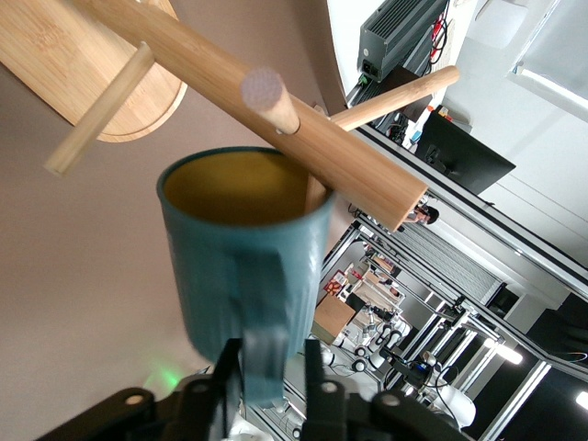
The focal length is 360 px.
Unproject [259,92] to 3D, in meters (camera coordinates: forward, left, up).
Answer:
(0.119, 0.013, 0.044)

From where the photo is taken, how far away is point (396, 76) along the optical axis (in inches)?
29.90

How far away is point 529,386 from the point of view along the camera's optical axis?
1.67 meters

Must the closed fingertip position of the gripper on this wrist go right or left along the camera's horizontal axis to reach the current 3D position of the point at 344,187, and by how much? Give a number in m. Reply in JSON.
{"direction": "right", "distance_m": 0.031}

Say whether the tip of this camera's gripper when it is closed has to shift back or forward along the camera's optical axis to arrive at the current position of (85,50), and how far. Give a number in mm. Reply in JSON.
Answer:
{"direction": "forward", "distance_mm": 121}

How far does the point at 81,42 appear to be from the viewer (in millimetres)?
279

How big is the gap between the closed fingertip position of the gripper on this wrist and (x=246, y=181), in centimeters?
8.9

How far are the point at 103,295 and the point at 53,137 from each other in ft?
0.96

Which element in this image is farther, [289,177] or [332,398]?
[289,177]

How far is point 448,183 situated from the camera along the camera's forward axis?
727mm

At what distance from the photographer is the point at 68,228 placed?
39.7 centimetres

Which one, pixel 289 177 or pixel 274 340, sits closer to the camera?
pixel 274 340

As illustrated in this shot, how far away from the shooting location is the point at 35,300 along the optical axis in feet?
1.40

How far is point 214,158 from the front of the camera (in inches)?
7.20

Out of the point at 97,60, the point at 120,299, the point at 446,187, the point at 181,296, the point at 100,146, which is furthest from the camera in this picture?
the point at 446,187

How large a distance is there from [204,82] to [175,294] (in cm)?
63.8

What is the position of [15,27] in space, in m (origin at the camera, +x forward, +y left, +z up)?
(0.241, 0.191, 0.134)

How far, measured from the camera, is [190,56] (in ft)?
0.56

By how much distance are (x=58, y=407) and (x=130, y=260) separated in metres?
0.35

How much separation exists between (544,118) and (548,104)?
0.507ft

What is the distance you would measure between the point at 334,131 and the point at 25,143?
290 mm

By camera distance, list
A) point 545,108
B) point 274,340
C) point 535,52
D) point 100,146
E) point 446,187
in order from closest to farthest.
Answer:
1. point 274,340
2. point 100,146
3. point 446,187
4. point 535,52
5. point 545,108

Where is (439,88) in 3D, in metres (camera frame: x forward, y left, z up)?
(0.205, -0.083, 0.079)

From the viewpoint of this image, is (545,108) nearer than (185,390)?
No

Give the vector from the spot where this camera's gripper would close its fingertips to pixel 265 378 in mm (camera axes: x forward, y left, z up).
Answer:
(-24, 2, 1)

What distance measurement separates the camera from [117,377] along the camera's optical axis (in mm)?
767

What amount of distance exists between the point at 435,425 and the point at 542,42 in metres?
2.90
